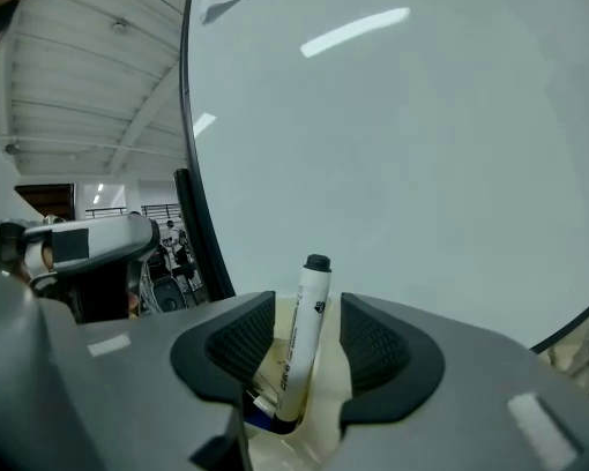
- pixel x=470, y=224 depth estimate: 9 centimeters
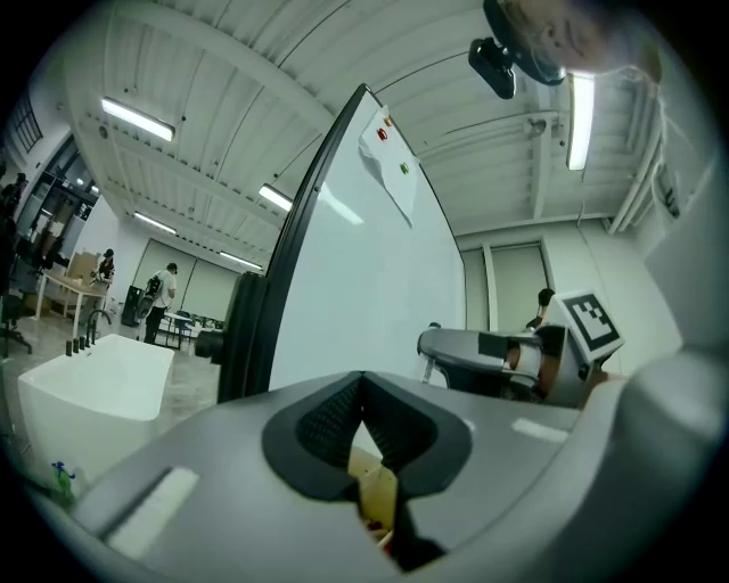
- pixel x=260, y=353 depth estimate: 11 centimeters
